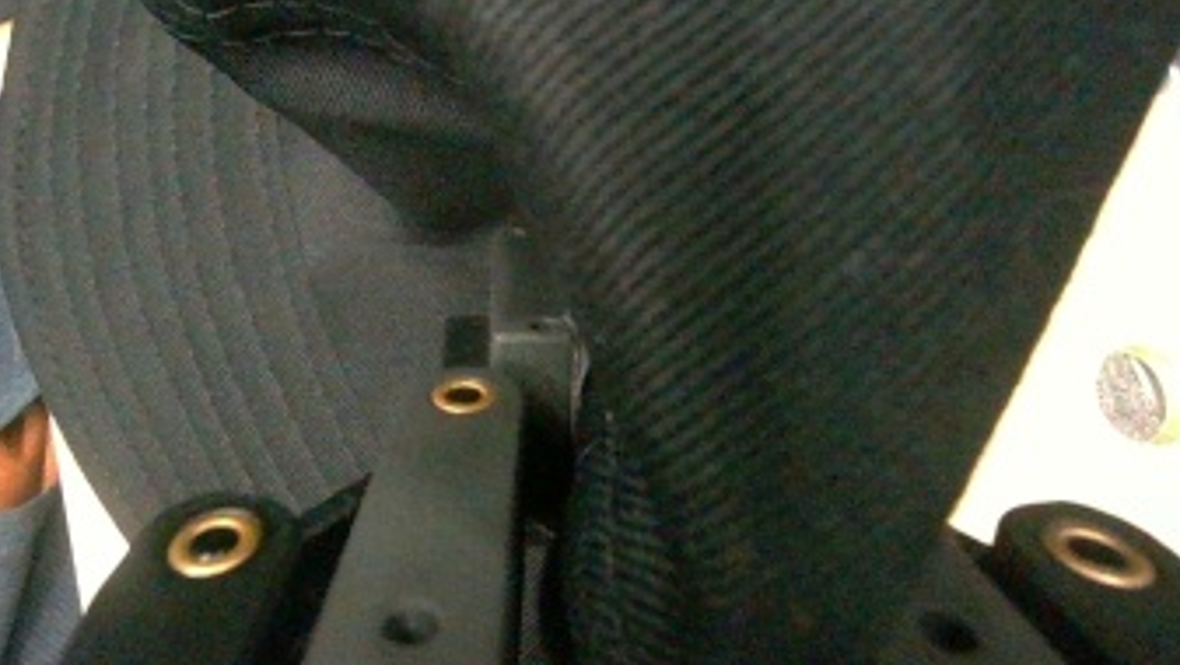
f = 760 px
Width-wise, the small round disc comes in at 3.2 cm.
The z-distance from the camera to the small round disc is 36.7 cm.
